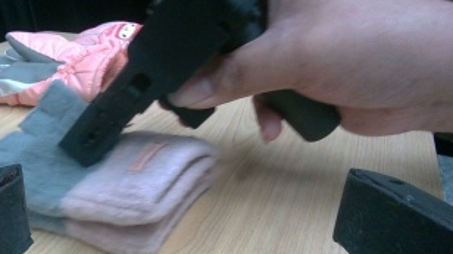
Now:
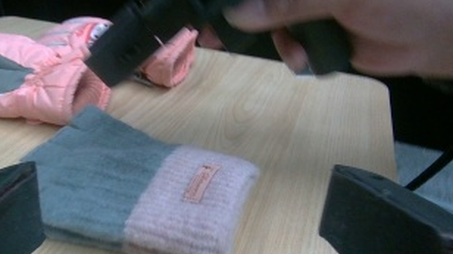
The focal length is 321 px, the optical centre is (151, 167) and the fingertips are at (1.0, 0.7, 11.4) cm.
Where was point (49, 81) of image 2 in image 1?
[79, 68]
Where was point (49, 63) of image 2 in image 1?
[79, 57]
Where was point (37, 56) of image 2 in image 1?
[69, 51]
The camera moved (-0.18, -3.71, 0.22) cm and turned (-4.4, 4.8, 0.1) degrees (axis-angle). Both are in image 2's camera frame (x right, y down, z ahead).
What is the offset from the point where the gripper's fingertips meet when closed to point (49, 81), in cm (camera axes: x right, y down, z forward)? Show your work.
Match in image 1: (79, 68)
Lens distortion: small
With the camera's turn undone = (79, 68) rotated by (4.4, -4.8, -0.1) degrees = (47, 38)
Shift in y = 38 - 81 = -43 px
Pixels from centre = 38 - 167 = -129 px
Depth = (focal length * move down - pixels from centre * move ahead) / shift = (321 * (-3.71) - (-129) * 0.22) / (-43) = (-1190.91 - (-28.38)) / (-43) = -1162.53 / (-43) = 27.0 cm
Right of the camera = (x - centre x) * depth / focal length = (49 - 151) * 27.0 / 321 = -8.6 cm
Down from the camera = (y - centre y) * depth / focal length = (81 - 167) * 27.0 / 321 = -7.2 cm
Offset = (right, down, depth) - fingertips = (-8.6, -7.2, 27.0) - (1.0, 0.7, 11.4) = (-9.6, -7.9, 15.6) cm
Would the fingertips close on that exact spot? no
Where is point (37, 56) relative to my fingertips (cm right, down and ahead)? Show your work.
Match in image 1: (69, 51)
Lens distortion: small
With the camera's turn undone = (69, 51) rotated by (4.4, -4.8, -0.1) degrees = (36, 19)
Shift in y = 19 - 56 = -37 px
Pixels from centre = 19 - 167 = -148 px
Depth = (focal length * move down - pixels from centre * move ahead) / shift = (321 * (-3.71) - (-148) * 0.22) / (-37) = (-1190.91 - (-32.56)) / (-37) = -1158.35 / (-37) = 31.3 cm
Right of the camera ~ -11.3 cm
Down from the camera ~ -11.0 cm
Offset = (right, down, depth) - fingertips = (-11.3, -11.0, 31.3) - (1.0, 0.7, 11.4) = (-12.3, -11.7, 19.9) cm
Would the fingertips close on that exact spot? no
